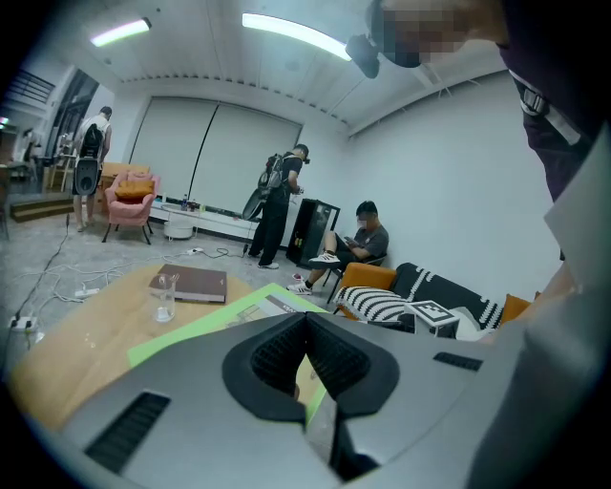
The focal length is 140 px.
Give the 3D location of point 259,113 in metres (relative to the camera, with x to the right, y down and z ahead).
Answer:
(-0.970, -2.653, 2.341)

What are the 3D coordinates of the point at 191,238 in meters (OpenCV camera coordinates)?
(-1.935, -0.037, 2.066)

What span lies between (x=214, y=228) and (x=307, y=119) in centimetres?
291.3

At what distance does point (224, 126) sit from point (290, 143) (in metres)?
1.421

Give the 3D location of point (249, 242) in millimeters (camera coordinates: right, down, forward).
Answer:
(-1137, 32, 2804)

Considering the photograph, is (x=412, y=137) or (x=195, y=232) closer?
(x=412, y=137)

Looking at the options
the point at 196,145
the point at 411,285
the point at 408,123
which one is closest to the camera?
the point at 411,285

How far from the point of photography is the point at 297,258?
2.417m

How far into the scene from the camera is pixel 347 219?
2.467 metres

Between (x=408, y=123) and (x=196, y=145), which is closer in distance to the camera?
(x=408, y=123)

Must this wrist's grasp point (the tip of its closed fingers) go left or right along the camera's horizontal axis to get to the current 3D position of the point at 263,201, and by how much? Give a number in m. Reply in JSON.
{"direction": "left", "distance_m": 0.549}

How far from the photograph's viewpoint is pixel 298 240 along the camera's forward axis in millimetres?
2540

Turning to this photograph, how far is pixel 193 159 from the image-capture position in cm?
221.5

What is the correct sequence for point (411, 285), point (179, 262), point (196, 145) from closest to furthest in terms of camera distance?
point (411, 285)
point (179, 262)
point (196, 145)

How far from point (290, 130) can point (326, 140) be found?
791 millimetres

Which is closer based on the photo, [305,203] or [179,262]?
[179,262]

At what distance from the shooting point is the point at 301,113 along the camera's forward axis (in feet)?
7.864

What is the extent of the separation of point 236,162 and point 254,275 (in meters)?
2.302

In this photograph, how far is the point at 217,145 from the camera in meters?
2.297

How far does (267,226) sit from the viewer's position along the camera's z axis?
6.217ft

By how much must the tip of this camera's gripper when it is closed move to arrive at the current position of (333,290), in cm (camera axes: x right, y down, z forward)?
(31.7, 53.5, 150.4)

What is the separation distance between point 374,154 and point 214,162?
3.001m

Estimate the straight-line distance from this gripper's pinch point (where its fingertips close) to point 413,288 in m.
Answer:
1.409

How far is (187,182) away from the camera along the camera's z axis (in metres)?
2.295

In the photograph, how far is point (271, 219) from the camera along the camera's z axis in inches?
72.94

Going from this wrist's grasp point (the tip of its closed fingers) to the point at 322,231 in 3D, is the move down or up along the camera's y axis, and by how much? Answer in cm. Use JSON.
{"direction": "up", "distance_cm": 19.8}

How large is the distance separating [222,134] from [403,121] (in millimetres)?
3236
